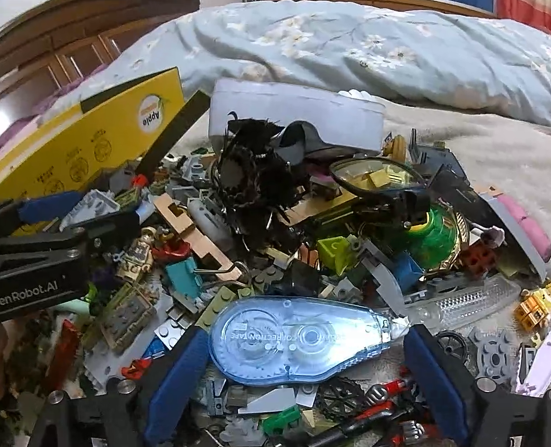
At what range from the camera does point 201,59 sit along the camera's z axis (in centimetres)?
55.3

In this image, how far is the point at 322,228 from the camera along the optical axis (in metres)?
0.154

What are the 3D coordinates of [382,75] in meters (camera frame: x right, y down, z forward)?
(0.153, -0.230, 0.357)

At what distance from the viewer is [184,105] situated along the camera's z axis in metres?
0.178

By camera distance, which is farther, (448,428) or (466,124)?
(466,124)

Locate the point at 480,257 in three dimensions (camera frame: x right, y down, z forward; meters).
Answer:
(0.102, 0.015, 0.112)

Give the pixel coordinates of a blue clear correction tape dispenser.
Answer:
[289,338]

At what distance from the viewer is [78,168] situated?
0.250 m

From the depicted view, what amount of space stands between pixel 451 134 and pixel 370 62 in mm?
190

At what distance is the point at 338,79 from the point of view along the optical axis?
1.253 feet

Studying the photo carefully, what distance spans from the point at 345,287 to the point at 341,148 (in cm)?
8.9

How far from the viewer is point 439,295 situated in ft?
0.386

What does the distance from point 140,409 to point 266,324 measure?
6.4cm

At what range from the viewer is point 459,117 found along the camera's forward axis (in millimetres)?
303

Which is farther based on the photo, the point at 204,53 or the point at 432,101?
the point at 204,53

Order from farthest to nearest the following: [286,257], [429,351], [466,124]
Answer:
[466,124]
[286,257]
[429,351]

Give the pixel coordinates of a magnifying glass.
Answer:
(375, 173)

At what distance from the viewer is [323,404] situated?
0.300 ft

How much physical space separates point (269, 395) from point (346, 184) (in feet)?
0.313
